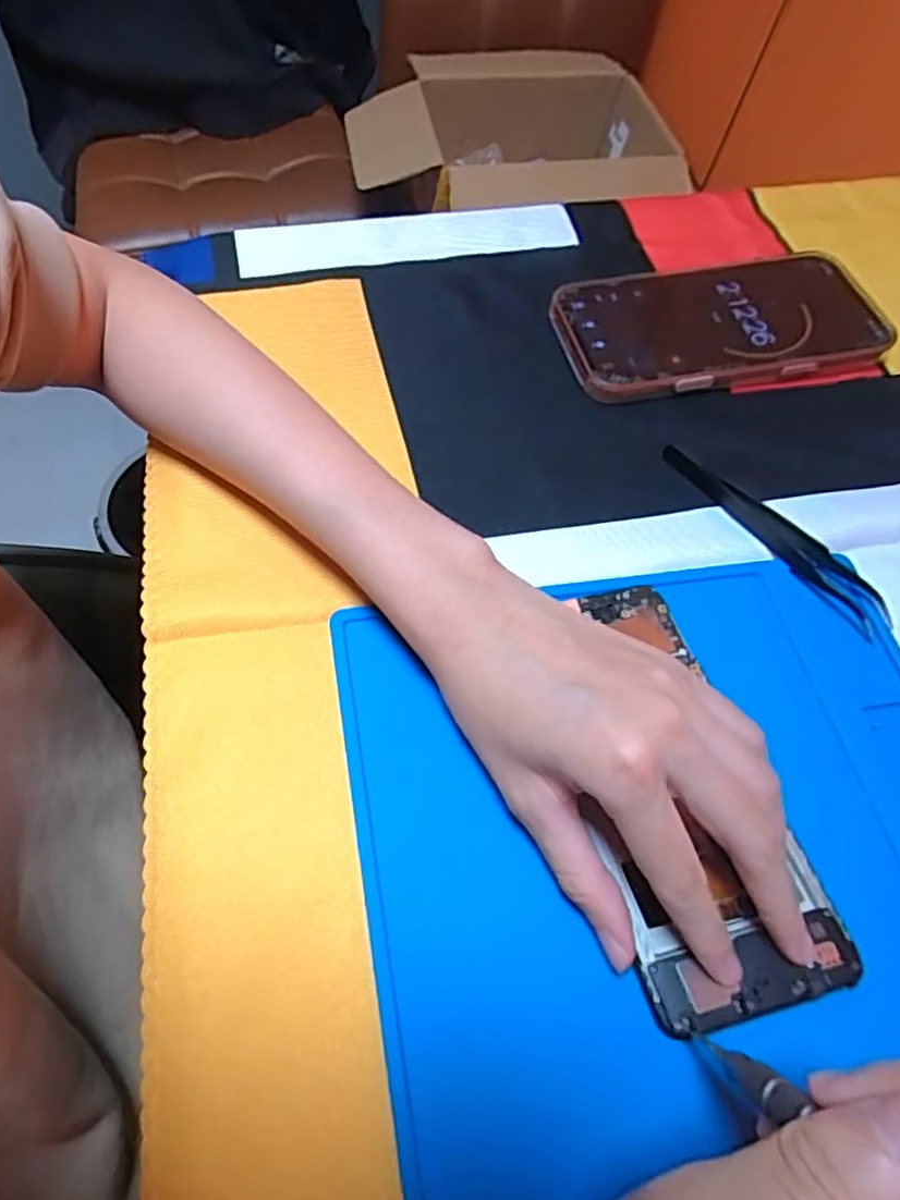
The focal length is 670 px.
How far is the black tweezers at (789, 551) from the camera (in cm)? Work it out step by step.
Opposite edges: (671, 445), (888, 626)
Physical span parallel to the image plane ≈ 12.6 cm
Span in the image = √((888 − 671)² + (626 − 445)²) = 283 px
Distance from the camera = focal length × physical span ÷ span in the image = 670 × 12.6 ÷ 283 = 29.8 cm
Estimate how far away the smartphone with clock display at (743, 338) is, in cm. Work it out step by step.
Opposite edges: (565, 357), (883, 315)
Physical span parallel to the image plane ≈ 17.2 cm
Span in the image = √((883 − 565)² + (357 − 315)²) = 321 px
Distance from the camera = focal length × physical span ÷ span in the image = 670 × 17.2 ÷ 321 = 35.9 cm
